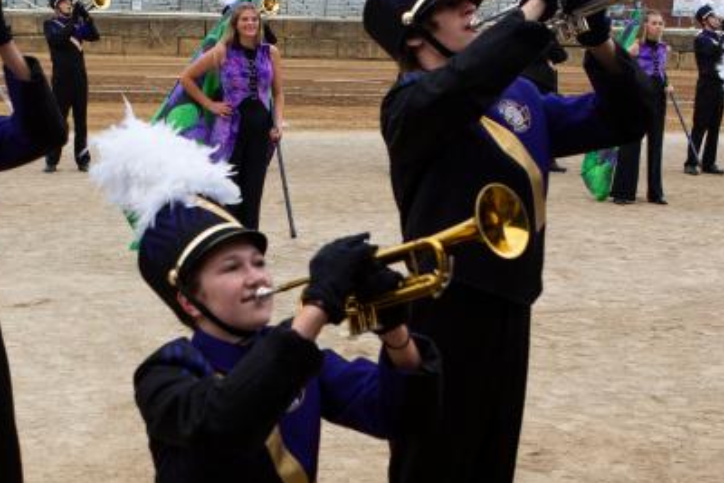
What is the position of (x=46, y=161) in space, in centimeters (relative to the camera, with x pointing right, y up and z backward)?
(-405, 103, -1735)

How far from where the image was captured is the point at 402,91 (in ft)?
15.0

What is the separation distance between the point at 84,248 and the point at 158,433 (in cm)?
900

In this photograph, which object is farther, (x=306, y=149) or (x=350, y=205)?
(x=306, y=149)

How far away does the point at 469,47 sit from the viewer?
4.34 m

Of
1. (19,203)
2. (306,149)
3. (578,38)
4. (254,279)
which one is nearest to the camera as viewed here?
(254,279)

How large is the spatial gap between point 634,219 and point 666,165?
5.09m

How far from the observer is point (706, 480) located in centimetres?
719

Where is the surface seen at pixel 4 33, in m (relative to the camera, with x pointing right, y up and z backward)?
(-1.29, 0.75, -4.89)

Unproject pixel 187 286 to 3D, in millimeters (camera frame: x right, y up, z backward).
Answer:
(-488, -126, -3786)

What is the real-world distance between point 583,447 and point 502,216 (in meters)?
4.09

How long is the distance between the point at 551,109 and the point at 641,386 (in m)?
4.24

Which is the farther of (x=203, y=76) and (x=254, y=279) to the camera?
(x=203, y=76)

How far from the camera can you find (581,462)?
7383 mm

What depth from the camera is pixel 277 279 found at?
11.2 meters

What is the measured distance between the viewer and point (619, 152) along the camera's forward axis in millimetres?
15701

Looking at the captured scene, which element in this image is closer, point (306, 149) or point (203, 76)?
point (203, 76)

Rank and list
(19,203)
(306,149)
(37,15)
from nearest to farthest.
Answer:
(19,203), (306,149), (37,15)

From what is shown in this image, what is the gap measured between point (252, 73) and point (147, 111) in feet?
43.6

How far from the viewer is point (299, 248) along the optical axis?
492 inches

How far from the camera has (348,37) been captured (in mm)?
39245

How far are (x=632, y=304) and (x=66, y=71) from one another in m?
7.80

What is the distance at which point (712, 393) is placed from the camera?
28.7 feet
